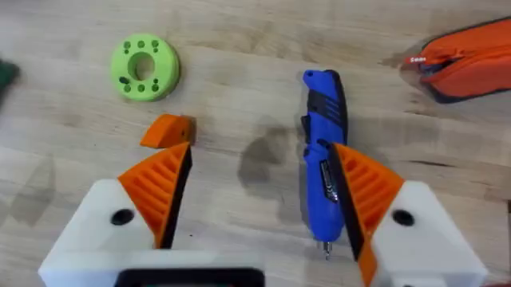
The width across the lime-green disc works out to 8.9 centimetres.
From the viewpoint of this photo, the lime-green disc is 38.3 centimetres away.
